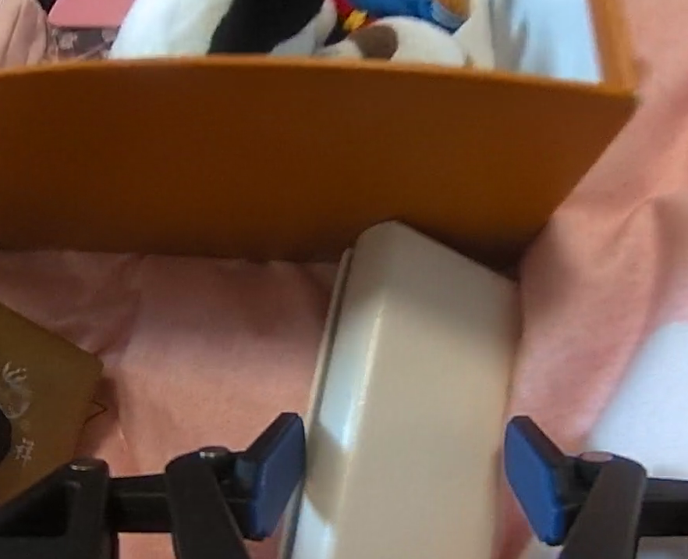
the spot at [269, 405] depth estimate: 18 cm
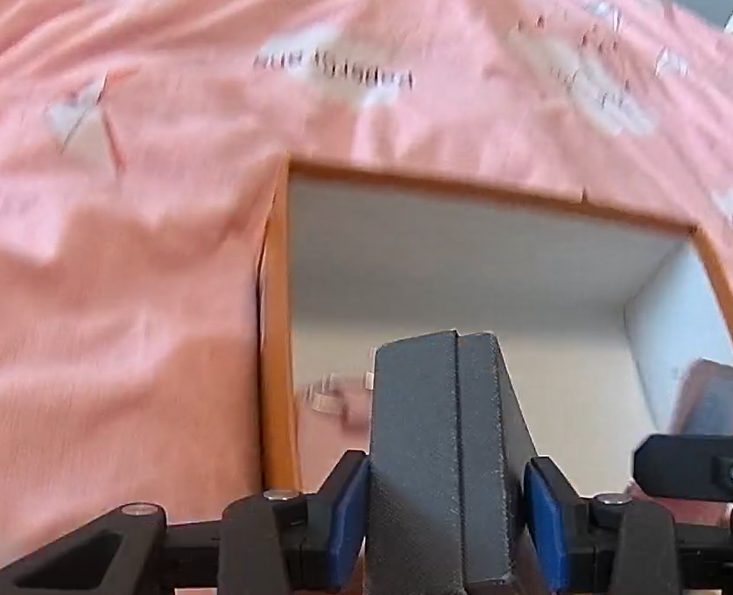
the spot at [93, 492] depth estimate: 24 cm
